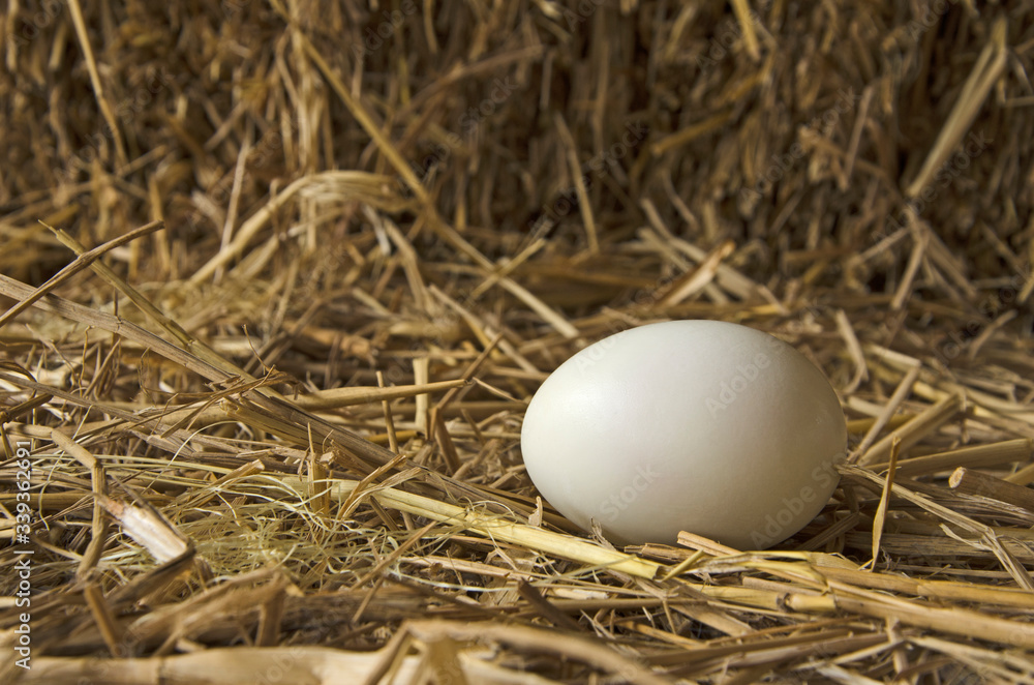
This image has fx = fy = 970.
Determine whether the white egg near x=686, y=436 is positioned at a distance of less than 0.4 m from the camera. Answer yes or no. yes
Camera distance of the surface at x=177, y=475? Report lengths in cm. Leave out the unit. 21.6
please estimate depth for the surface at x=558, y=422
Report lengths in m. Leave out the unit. 0.206
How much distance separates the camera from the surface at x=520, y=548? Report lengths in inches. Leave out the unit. 8.0
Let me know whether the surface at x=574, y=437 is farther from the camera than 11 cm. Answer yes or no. yes
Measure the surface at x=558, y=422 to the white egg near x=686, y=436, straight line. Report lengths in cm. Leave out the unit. 2.7
